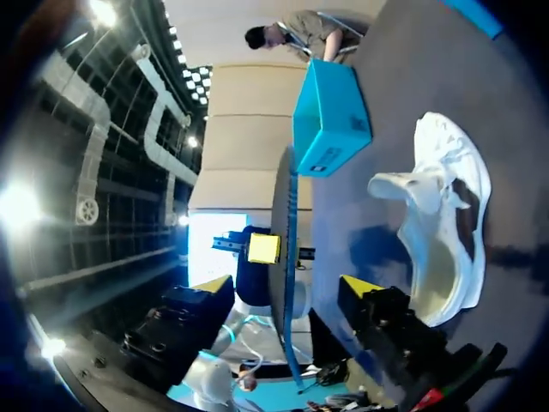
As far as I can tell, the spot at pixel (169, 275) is 4.90 metres from the camera.
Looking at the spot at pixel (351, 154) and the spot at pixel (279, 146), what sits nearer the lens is the spot at pixel (351, 154).
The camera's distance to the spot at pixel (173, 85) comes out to 3.72 metres.
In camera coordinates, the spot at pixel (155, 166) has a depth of 4.21 metres.
